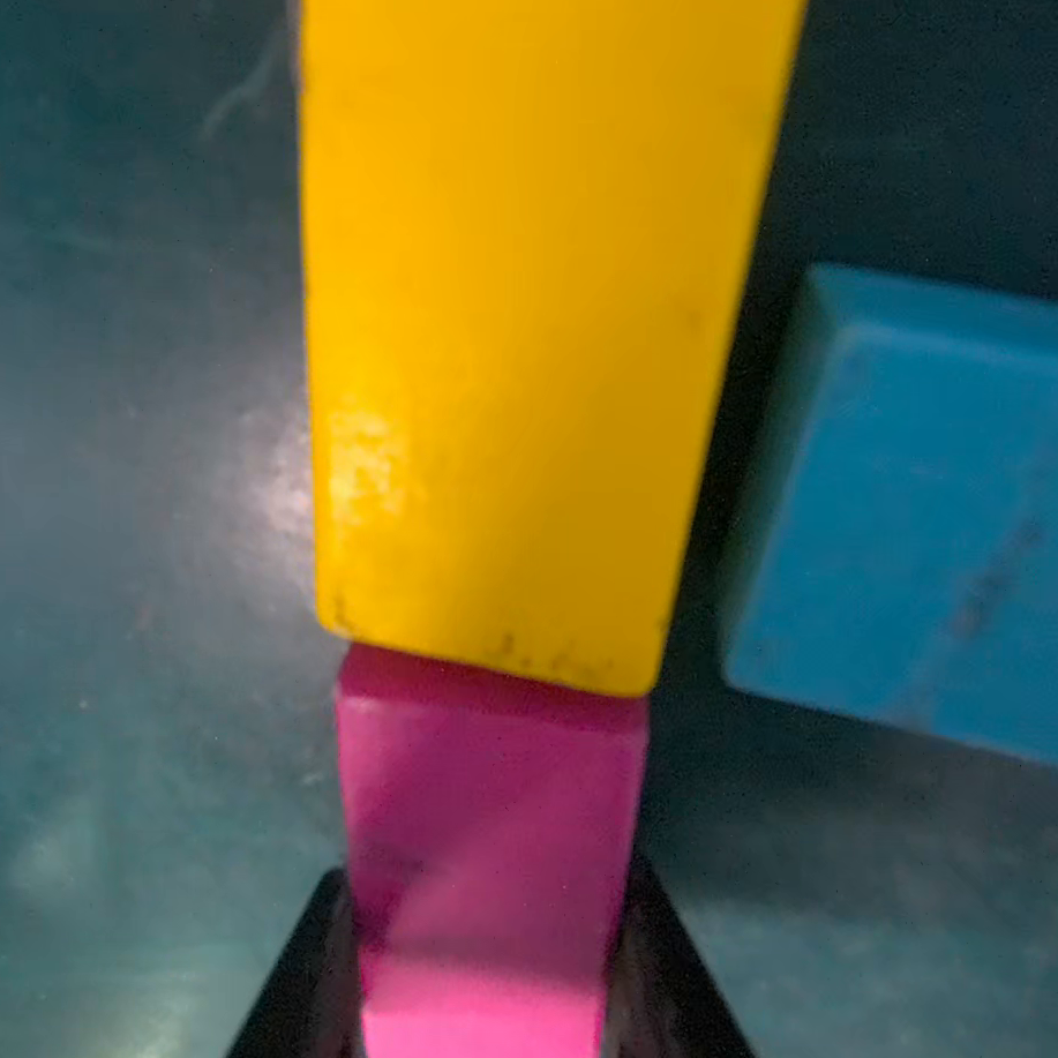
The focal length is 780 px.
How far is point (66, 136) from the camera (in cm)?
7.2
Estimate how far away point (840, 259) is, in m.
0.06
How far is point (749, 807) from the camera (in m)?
0.09
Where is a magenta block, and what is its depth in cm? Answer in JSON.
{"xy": [486, 767], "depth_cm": 7.3}
